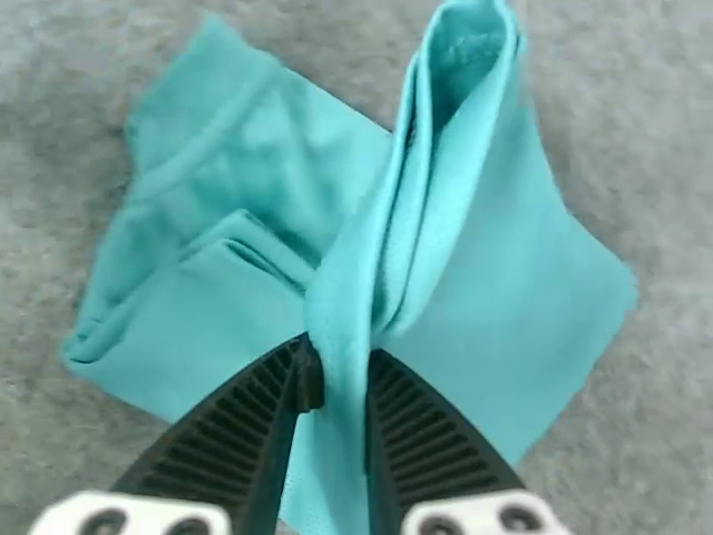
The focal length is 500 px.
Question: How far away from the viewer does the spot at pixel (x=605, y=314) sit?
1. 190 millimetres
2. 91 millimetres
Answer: 1

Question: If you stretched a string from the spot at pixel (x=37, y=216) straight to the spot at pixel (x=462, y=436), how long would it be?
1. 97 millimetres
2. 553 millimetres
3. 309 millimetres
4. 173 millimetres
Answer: 4

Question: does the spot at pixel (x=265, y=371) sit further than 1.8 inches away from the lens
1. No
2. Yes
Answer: 2

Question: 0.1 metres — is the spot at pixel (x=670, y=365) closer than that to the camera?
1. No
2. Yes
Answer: 1

